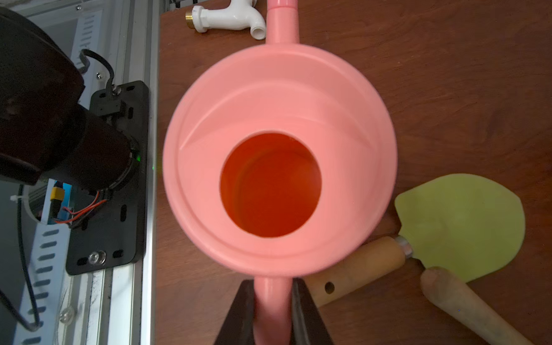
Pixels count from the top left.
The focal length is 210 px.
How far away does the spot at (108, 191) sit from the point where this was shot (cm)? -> 20.9 cm
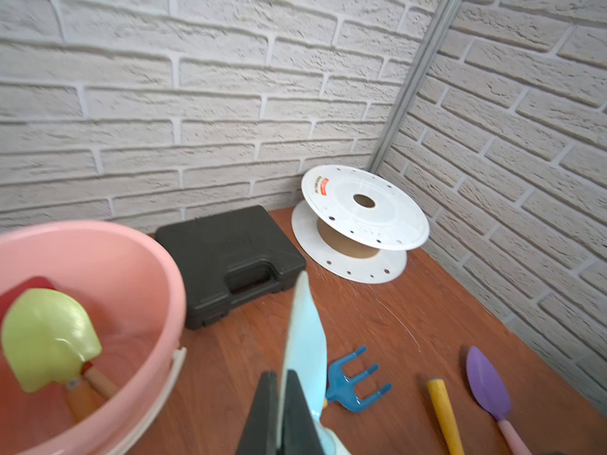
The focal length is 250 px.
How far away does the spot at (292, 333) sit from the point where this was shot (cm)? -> 9.3 cm
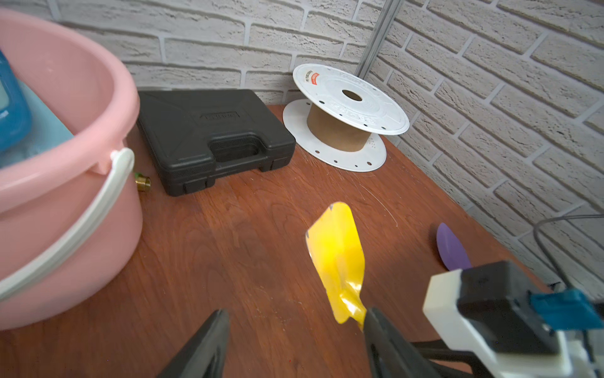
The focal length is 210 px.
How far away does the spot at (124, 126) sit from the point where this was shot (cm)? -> 14.2 cm
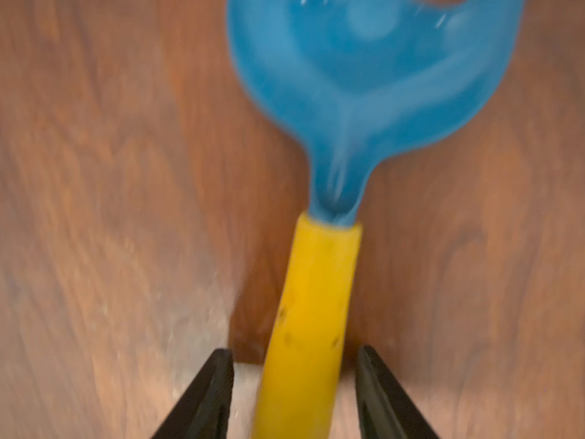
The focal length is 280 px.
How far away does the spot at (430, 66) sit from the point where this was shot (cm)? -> 7.1 cm
